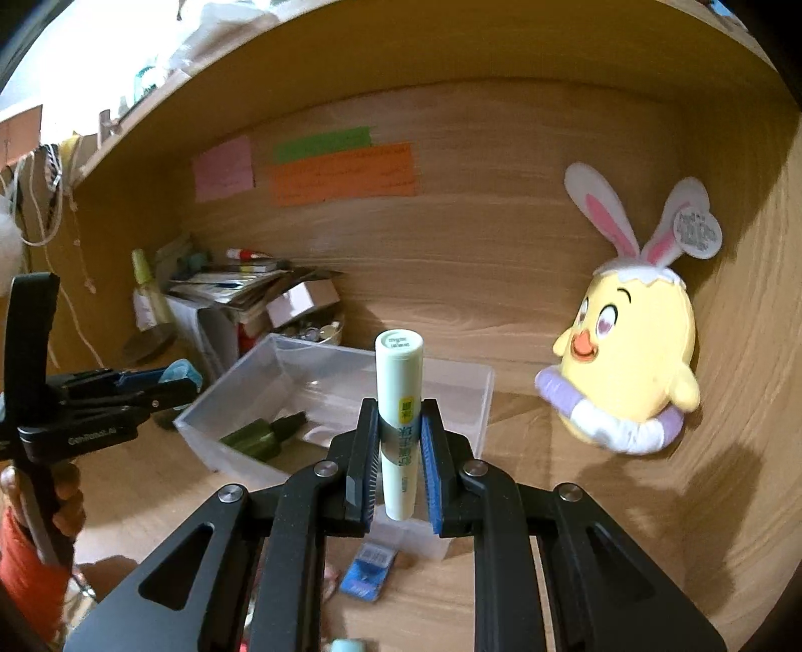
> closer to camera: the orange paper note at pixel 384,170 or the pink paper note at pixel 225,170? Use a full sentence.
Of the orange paper note at pixel 384,170 and the pink paper note at pixel 225,170, nearest the camera position is the orange paper note.
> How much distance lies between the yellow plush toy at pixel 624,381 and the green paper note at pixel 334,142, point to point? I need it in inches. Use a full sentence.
The real-world distance between the yellow plush toy at pixel 624,381 and the green paper note at pixel 334,142 is approximately 15.6in.
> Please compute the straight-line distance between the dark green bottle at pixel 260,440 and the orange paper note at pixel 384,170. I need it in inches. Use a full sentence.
As the crow flies, the dark green bottle at pixel 260,440 to the orange paper note at pixel 384,170 is 12.5in.
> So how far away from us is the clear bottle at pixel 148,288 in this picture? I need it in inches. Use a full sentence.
The camera's distance to the clear bottle at pixel 148,288 comes out to 12.3in.
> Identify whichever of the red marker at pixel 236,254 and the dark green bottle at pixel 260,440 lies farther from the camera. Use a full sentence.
Measured from the camera, the farther of the red marker at pixel 236,254 and the dark green bottle at pixel 260,440 is the red marker.
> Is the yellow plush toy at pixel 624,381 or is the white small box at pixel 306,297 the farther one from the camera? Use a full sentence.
When the yellow plush toy at pixel 624,381 and the white small box at pixel 306,297 are compared by camera distance, the farther is the white small box.
